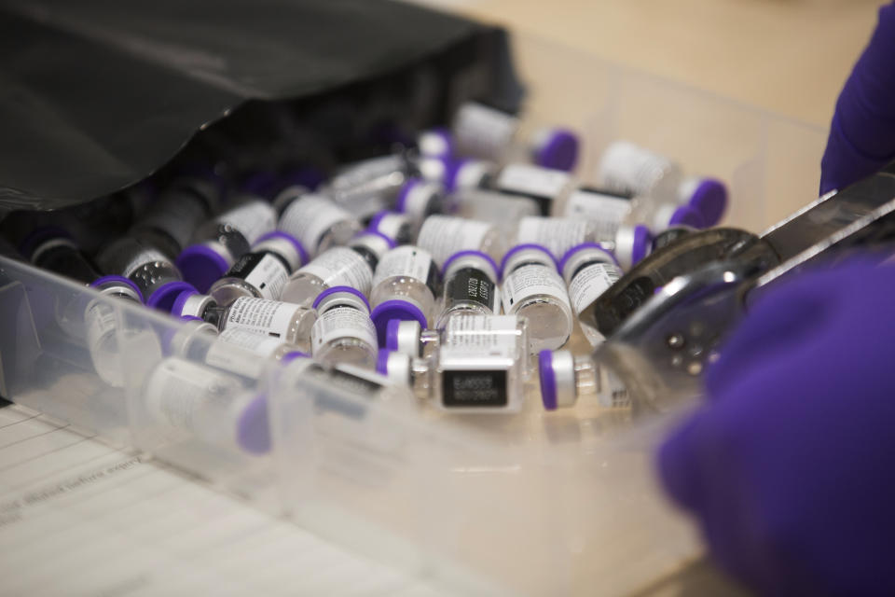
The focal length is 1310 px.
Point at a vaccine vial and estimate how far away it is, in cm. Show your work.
Position in the image: (468, 366)
Endpoints: (382, 373), (526, 356)
Size in the image = √((526 − 382)² + (373 − 356)²) = 145 px
True size ≈ 3.4 cm
Distance from the camera = focal length × true size ÷ size in the image = 1310 × 3.4 ÷ 145 = 30.7 cm
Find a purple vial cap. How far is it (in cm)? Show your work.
Position in the image: (582, 248)
Endpoints: (559, 259), (611, 251)
Size in the image = √((611 − 559)² + (259 − 251)²) = 53 px
True size ≈ 1.5 cm
Distance from the camera = focal length × true size ÷ size in the image = 1310 × 1.5 ÷ 53 = 37.1 cm
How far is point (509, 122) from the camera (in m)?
0.441
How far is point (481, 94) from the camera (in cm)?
46.1
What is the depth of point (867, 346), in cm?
23.1
